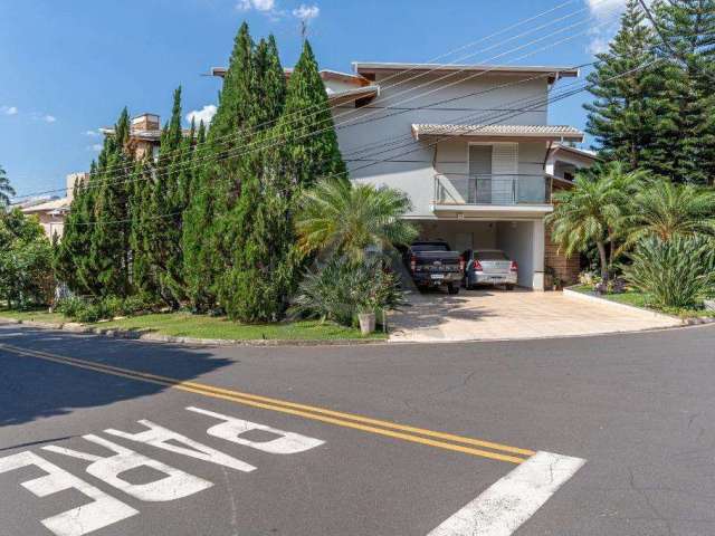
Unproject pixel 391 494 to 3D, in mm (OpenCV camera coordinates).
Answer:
(264, 1754, 4320)

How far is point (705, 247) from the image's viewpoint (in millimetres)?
15820

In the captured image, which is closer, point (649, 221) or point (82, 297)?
point (649, 221)

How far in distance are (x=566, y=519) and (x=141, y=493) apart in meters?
3.24

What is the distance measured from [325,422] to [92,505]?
8.59 feet

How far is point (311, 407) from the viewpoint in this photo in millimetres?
6973

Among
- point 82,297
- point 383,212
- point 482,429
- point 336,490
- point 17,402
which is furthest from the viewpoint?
point 82,297

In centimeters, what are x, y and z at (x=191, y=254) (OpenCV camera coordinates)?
(-540, -45, 1812)

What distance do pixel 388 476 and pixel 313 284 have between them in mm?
10565

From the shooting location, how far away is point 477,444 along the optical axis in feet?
17.7

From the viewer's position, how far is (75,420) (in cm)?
678

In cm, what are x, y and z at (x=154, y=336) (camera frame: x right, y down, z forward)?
(-567, 192, 1559)

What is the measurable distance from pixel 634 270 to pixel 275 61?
12946 mm

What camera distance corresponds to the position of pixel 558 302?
1898 centimetres

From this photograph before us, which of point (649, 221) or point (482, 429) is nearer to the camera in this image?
point (482, 429)

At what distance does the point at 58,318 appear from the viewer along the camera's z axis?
22.6 meters

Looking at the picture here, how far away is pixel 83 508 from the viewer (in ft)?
13.8

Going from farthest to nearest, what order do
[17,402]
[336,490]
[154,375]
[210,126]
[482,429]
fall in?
[210,126] > [154,375] > [17,402] > [482,429] > [336,490]

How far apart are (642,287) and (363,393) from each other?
41.0 feet

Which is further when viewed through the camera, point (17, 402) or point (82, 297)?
point (82, 297)

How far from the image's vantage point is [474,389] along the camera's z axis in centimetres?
773

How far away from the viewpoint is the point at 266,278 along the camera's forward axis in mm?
15695

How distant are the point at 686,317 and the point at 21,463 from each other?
14984 mm
